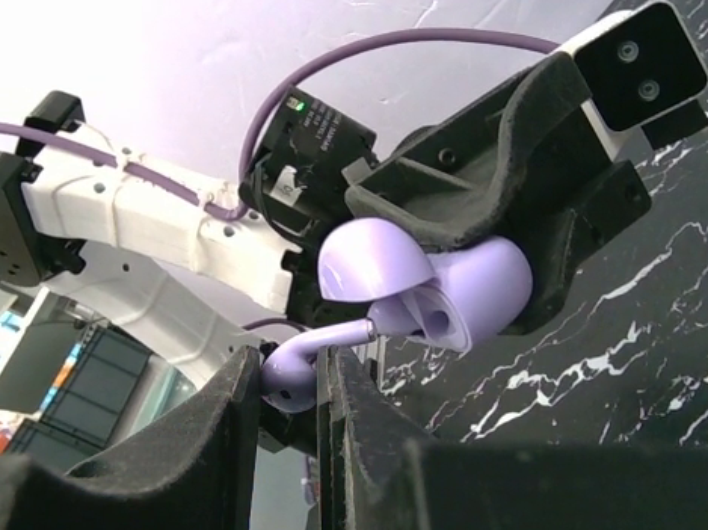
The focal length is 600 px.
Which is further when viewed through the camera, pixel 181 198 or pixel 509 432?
pixel 509 432

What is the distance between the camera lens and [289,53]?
0.689m

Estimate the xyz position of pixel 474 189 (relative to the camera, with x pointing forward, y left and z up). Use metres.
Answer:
(0.182, -0.036, 0.023)

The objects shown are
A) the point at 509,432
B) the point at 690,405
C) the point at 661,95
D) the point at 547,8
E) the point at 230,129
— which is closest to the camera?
the point at 661,95

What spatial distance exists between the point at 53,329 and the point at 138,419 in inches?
65.37

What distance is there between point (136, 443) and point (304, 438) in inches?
20.33

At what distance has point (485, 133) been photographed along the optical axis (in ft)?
0.752

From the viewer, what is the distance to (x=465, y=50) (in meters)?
0.659

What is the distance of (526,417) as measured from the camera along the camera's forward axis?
38.7cm

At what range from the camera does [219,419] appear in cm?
9.0

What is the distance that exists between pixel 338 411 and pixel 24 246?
1.165ft

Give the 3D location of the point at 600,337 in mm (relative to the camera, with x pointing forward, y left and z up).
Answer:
(366, -149, -44)

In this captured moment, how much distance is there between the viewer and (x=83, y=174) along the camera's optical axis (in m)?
0.360

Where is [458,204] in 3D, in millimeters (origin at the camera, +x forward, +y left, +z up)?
(181, -31, 18)

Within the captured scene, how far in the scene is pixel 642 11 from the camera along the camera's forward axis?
0.245 metres

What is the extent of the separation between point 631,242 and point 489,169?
0.743 feet

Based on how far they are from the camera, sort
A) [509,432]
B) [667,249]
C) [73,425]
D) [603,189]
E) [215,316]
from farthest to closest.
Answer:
[73,425]
[215,316]
[509,432]
[667,249]
[603,189]

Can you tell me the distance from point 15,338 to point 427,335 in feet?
3.348

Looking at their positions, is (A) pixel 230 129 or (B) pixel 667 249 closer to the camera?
(B) pixel 667 249

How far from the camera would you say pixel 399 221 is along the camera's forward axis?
184 mm

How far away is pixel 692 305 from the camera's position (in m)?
0.316

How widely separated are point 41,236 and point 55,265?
27 mm

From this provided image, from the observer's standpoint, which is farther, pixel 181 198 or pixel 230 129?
pixel 230 129
